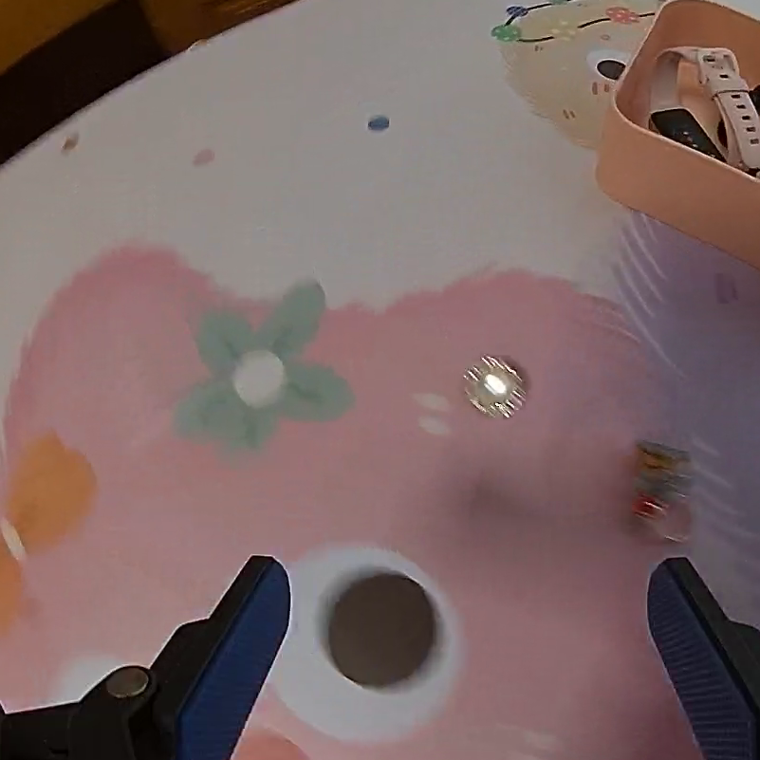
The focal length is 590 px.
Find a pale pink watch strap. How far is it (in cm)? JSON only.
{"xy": [727, 101], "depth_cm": 19.0}
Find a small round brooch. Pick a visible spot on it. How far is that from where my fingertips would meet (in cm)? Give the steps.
Where the fingertips would meet: at (461, 568), depth ≈ 13.1 cm
Small round brooch: at (494, 387), depth ≈ 21.2 cm
Ahead = object depth − fingertip depth = 21.2 − 13.1 = 8.1 cm
Right of the fingertips ≈ 1.2 cm
Down from the fingertips ≈ -4.5 cm
Total distance = √(ahead² + right² + down²) = √(8.1² + 1.2² + (-4.5)²) = 9.3 cm
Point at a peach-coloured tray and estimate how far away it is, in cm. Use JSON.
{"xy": [732, 219], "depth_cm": 20.8}
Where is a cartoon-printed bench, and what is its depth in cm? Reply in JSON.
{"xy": [276, 172], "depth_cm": 24.7}
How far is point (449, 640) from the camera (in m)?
0.186
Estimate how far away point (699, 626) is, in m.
0.090
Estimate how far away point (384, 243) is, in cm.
23.2
